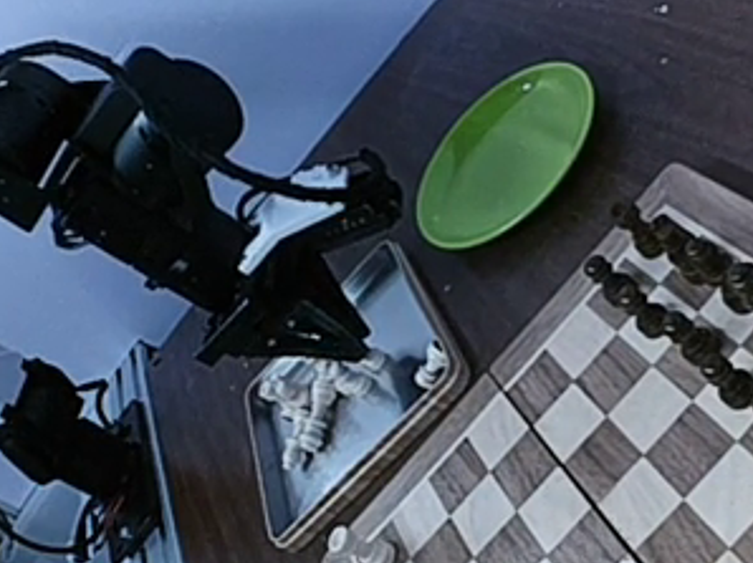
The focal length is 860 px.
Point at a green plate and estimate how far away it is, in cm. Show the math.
Pixel: (509, 147)
Endpoints: (423, 236), (584, 76)
Apparent span = √((584 − 423)² + (236 − 76)²) = 227 px
True span ≈ 15.1 cm
Distance = focal length × true span ÷ apparent span = 860 × 15.1 ÷ 227 = 57.2 cm
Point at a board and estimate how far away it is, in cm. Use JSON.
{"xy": [615, 544], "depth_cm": 31.7}
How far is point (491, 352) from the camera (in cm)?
48.3
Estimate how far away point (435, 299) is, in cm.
55.4
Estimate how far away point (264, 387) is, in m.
0.62
